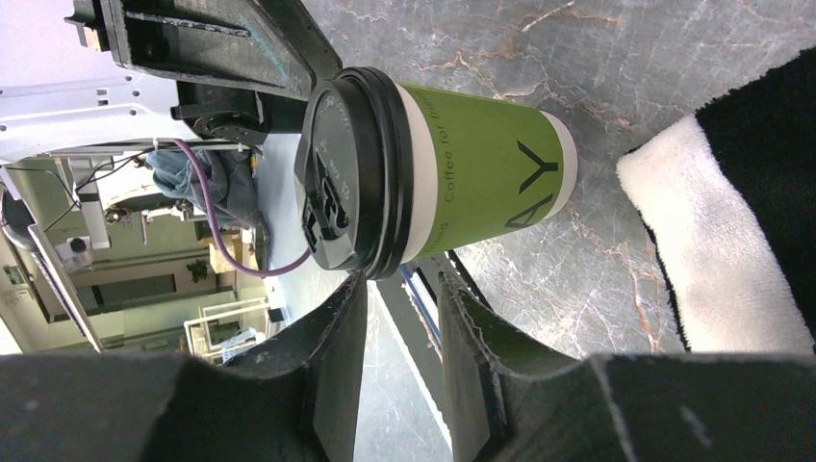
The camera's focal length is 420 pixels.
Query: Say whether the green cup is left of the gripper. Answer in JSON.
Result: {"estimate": false}
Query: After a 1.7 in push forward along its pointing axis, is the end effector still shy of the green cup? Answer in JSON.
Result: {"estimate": false}
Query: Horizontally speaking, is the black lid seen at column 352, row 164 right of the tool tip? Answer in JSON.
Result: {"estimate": false}
